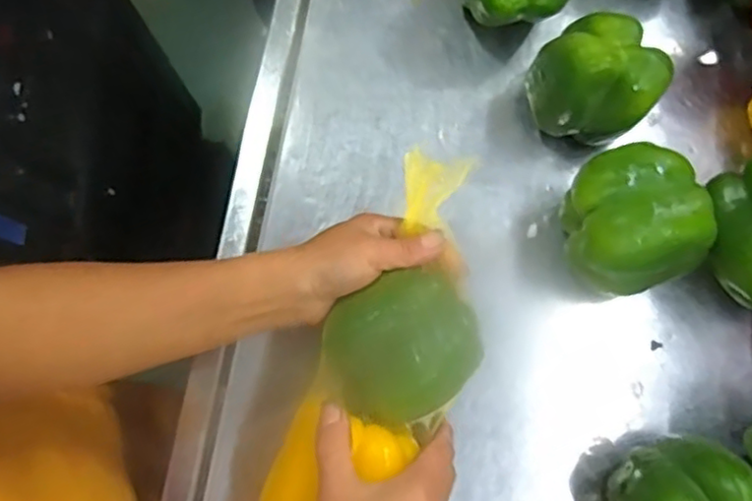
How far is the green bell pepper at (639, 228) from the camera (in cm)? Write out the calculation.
Edge pixels: (561, 220), (716, 220)
True size ≈ 11.6 cm
Size in pixels = 716 - 561 = 155 px
Focal length ≈ 660 px
Distance = focal length · true size / size in pixels = 660 · 11.6 / 155 = 49.4 cm
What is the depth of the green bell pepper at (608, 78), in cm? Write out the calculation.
Edge pixels: (532, 119), (642, 27)
True size ≈ 11.5 cm
Size in pixels = √((642 - 532)² + (119 - 27)²) = 143 px
Distance = focal length · true size / size in pixels = 660 · 11.5 / 143 = 53.1 cm
